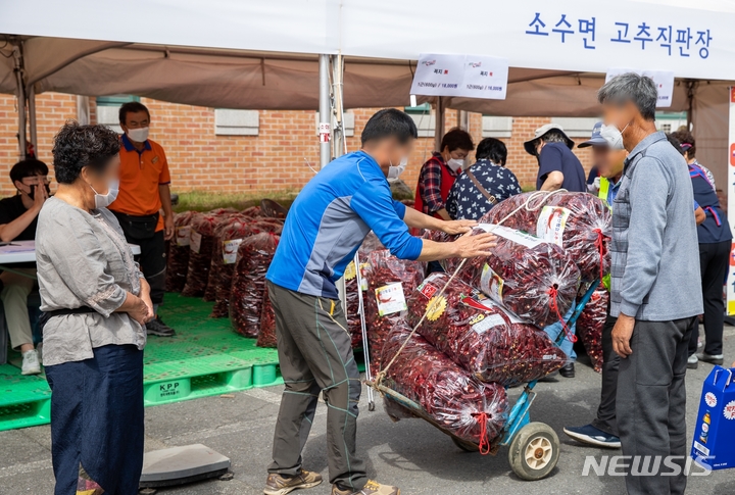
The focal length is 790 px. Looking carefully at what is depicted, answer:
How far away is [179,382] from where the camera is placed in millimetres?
5293

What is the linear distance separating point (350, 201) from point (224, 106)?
6.12 m

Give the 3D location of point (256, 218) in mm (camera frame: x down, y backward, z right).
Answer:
(-279, -7707, -1079)

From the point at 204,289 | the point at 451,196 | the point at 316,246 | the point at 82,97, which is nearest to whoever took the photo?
the point at 316,246

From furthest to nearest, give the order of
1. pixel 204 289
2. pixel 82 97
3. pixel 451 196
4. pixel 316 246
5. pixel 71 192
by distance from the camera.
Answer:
pixel 82 97, pixel 204 289, pixel 451 196, pixel 316 246, pixel 71 192

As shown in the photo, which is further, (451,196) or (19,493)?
(451,196)

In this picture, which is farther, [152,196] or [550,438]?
[152,196]

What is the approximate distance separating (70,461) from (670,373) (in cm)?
241

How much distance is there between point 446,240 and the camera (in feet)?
16.8

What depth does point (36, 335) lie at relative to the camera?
605 cm

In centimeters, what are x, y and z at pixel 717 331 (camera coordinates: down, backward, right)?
(67, -632, 279)

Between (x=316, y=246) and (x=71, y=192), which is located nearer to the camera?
(x=71, y=192)

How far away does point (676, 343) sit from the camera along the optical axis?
328 centimetres

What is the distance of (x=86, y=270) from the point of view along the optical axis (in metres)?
2.88

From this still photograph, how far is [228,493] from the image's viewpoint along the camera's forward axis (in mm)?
3879

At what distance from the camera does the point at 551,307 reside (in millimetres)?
3785

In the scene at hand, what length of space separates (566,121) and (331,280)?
14212 mm

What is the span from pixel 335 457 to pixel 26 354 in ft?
9.11

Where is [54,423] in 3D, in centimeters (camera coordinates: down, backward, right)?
(67, -300, -119)

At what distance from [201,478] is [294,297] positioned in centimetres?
110

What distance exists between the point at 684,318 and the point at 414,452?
179cm

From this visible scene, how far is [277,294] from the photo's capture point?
12.3 feet

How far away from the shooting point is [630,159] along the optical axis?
10.9ft
